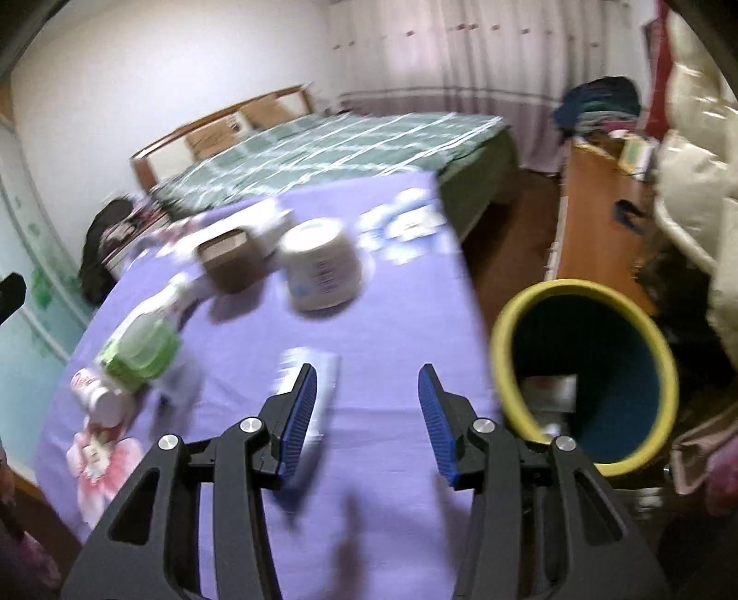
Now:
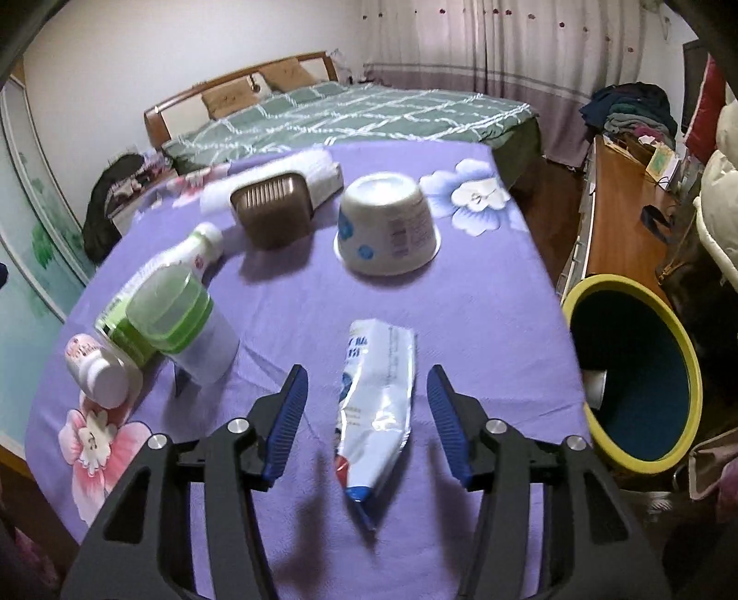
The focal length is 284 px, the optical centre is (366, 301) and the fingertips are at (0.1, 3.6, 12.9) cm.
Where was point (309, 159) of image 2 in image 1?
[261, 210]
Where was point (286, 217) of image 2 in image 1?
[239, 266]
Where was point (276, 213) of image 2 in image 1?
[230, 264]
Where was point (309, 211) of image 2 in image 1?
[259, 258]
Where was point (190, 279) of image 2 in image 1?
[160, 324]
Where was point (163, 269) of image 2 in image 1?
[141, 316]
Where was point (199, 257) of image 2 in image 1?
[175, 303]
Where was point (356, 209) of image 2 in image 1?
[287, 257]
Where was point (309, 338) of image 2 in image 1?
[257, 364]
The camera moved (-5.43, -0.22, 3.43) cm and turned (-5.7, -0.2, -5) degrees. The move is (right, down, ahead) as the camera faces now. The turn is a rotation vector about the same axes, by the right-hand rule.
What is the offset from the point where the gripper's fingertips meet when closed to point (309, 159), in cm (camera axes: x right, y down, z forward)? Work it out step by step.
In image 1: (261, 210)
Lens distortion: too large to triangulate
Depth by eye: about 27.4 cm
Right of the camera: about -6.1 cm
Down from the camera: about -15.4 cm
Offset = (right, down, depth) - fingertips = (-6.1, -15.4, 27.4) - (0.1, 3.6, 12.9) = (-6.2, -19.0, 14.5) cm
If I closed now, would that point be between the fingertips? no
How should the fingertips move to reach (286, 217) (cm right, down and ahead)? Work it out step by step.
In image 1: (239, 266)
Lens distortion: too large to triangulate
Depth by eye: about 22.8 cm
Right of the camera: about -6.8 cm
Down from the camera: about -7.2 cm
Offset = (right, down, depth) - fingertips = (-6.8, -7.2, 22.8) - (0.1, 3.6, 12.9) = (-6.9, -10.8, 9.9) cm
If I closed now, would that point be between the fingertips? no
